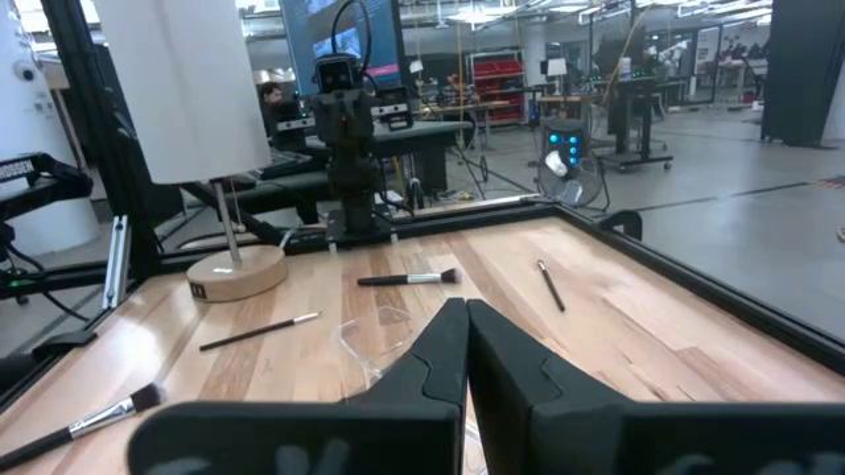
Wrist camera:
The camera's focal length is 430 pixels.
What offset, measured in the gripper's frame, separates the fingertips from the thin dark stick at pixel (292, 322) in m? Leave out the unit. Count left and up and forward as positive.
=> 0.168, -0.216, 0.346
